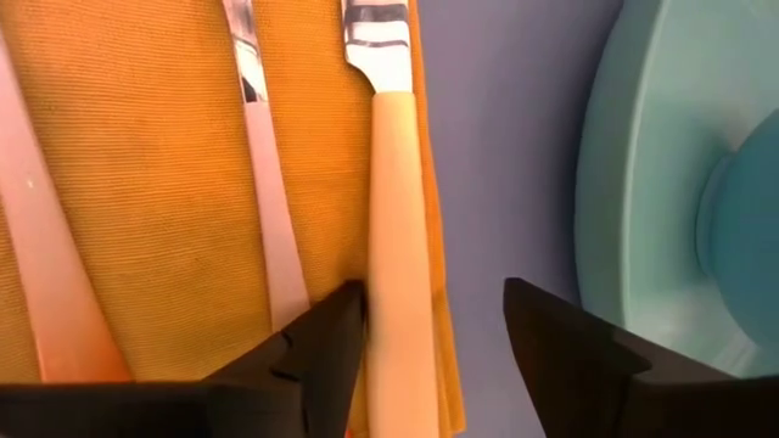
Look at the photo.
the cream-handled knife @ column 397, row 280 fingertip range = 14 mm
